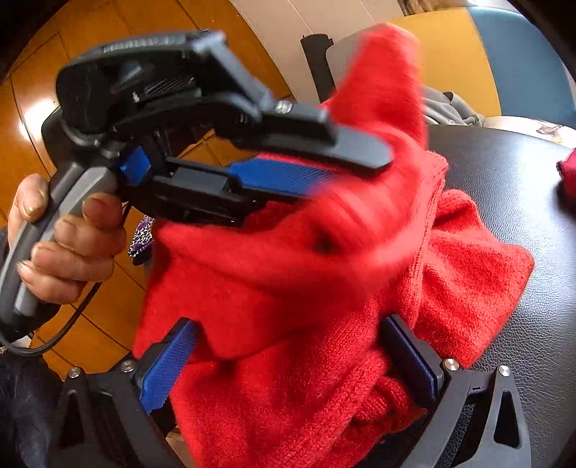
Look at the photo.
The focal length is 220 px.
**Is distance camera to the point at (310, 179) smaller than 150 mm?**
yes

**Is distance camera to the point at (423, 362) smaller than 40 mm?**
no

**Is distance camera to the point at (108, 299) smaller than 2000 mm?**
yes

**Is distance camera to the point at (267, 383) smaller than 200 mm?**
yes

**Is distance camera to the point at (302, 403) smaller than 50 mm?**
no

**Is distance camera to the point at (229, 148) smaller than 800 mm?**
no

